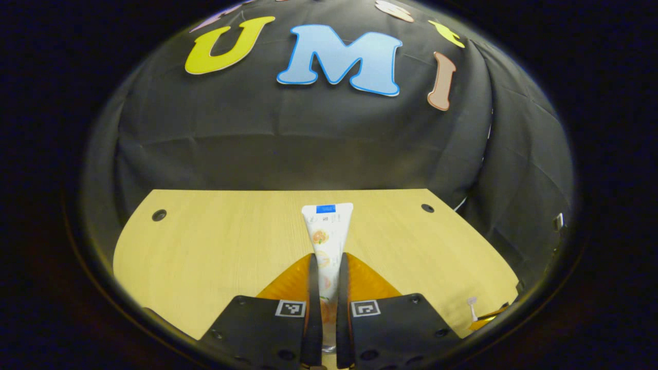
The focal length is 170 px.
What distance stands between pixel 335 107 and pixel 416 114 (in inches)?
13.60

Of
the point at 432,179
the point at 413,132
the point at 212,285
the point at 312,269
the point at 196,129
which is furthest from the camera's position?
the point at 432,179

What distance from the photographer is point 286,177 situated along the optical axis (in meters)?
0.589

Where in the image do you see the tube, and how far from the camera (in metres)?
[327, 241], 0.128 metres

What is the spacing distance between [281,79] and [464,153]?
1024mm

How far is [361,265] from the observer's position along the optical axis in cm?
12.2

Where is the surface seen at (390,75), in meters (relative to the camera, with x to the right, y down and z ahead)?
(0.228, -0.465, 0.435)

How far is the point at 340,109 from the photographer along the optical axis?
1.608 feet

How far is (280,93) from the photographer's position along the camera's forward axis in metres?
0.426

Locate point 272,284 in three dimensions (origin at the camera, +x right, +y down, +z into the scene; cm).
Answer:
(-3.9, 7.9, 9.0)

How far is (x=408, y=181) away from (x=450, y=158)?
318mm

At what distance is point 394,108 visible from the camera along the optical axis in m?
0.515

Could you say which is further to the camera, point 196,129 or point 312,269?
point 196,129

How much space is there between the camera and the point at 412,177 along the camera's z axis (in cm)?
71.1

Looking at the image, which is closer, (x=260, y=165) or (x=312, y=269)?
(x=312, y=269)

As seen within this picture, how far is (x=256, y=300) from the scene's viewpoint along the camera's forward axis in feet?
0.206

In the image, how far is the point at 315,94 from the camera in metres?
0.450
